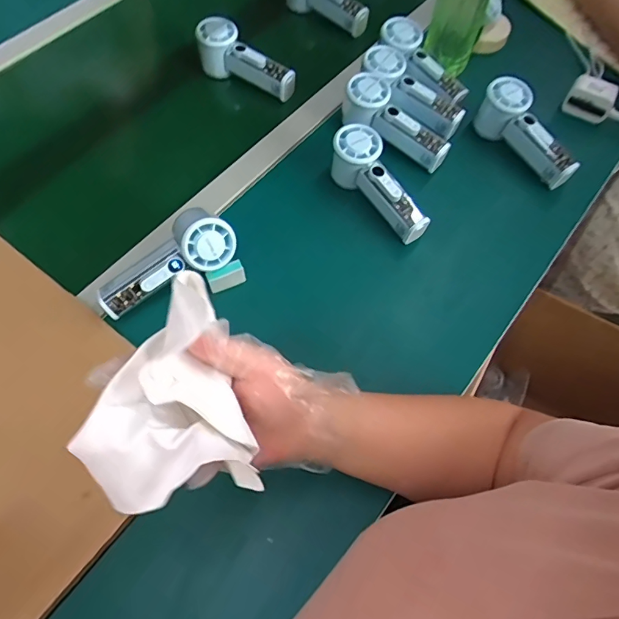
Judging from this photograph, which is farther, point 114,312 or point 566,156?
point 566,156

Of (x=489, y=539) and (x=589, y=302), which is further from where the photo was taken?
(x=589, y=302)

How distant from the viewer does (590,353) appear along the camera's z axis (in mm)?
977

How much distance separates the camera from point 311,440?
0.33 metres

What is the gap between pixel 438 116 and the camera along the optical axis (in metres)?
0.61

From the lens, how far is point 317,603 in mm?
293

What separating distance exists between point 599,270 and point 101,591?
0.89m

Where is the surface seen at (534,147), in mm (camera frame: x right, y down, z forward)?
(285, -205, 591)

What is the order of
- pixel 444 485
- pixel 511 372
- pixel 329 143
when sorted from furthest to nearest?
pixel 511 372, pixel 329 143, pixel 444 485

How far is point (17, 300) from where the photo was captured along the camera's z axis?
1.811 feet

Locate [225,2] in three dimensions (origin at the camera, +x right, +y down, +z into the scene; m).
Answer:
(-0.198, -0.724, 1.103)

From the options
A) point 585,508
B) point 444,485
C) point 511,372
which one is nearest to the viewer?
point 585,508

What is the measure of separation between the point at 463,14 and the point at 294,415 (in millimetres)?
625

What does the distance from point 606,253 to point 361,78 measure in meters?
0.53

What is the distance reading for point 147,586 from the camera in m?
0.55

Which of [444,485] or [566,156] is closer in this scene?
[444,485]

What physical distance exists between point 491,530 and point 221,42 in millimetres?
666

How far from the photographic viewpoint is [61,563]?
401mm

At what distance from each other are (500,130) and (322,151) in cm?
24.3

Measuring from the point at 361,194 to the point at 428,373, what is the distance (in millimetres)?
354

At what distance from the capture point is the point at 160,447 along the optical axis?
26.0 cm

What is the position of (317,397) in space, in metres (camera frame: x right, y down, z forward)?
(0.006, 0.059, 0.314)

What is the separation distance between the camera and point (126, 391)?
0.27 metres
